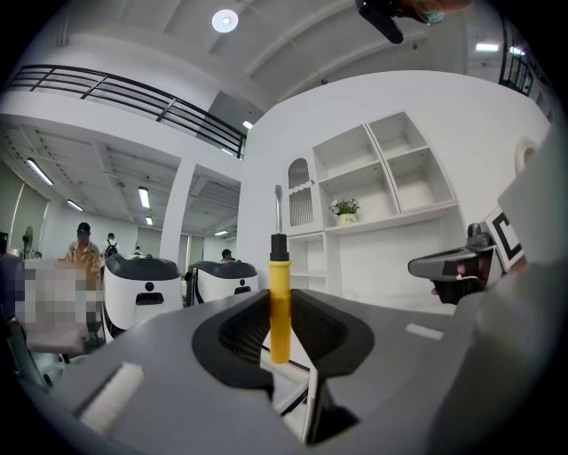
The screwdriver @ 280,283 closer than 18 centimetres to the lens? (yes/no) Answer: yes
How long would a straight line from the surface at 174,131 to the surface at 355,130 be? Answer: ~225 centimetres
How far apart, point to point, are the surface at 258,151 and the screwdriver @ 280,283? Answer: ~233 centimetres
